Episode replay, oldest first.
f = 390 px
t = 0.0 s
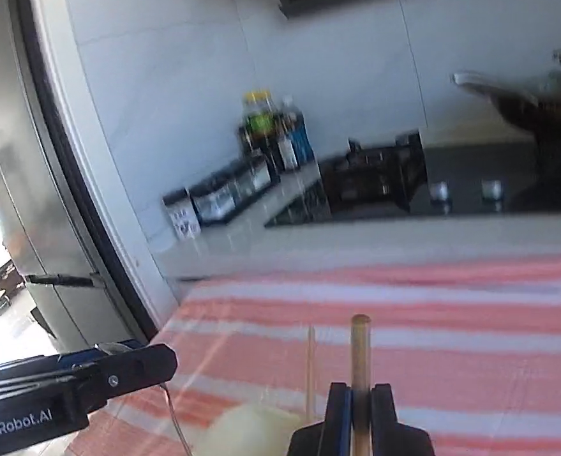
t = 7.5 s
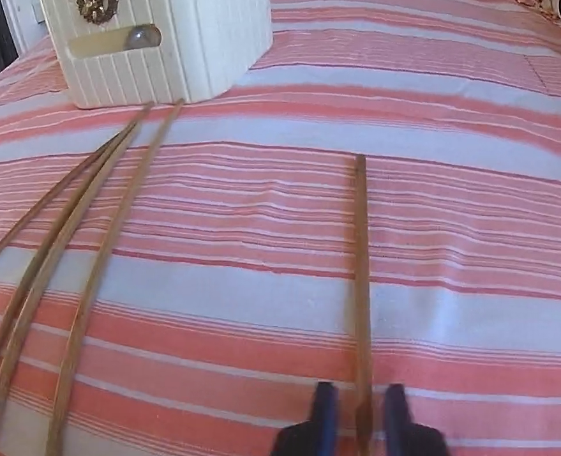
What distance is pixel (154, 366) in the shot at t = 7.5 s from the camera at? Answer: From the lens, pixel (154, 366) in the shot at t = 7.5 s is about 14.0 cm away.
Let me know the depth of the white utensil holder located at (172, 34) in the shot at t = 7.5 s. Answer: Looking through the camera, the white utensil holder located at (172, 34) in the shot at t = 7.5 s is about 22.7 cm away.
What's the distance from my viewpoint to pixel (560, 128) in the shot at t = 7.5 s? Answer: Along the camera's viewing axis, pixel (560, 128) in the shot at t = 7.5 s is 21.2 cm out.
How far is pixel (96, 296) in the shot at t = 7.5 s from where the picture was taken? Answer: From where the picture was taken, pixel (96, 296) in the shot at t = 7.5 s is about 16.5 cm away.
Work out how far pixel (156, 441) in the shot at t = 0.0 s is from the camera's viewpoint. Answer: Pixel (156, 441) in the shot at t = 0.0 s appears at a camera distance of 40.5 cm.
